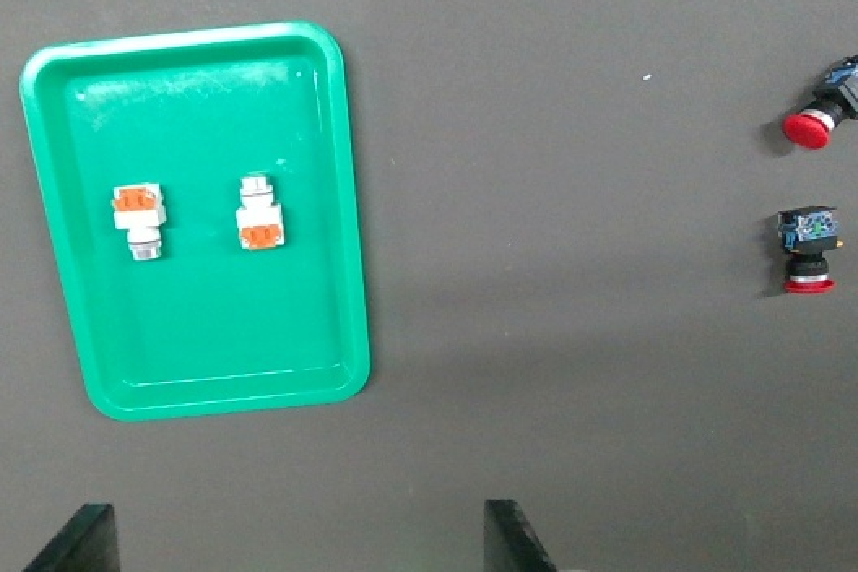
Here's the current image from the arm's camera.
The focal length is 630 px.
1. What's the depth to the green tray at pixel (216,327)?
0.595 m
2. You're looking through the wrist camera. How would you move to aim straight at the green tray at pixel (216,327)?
0.109 m to the left, 0.004 m up
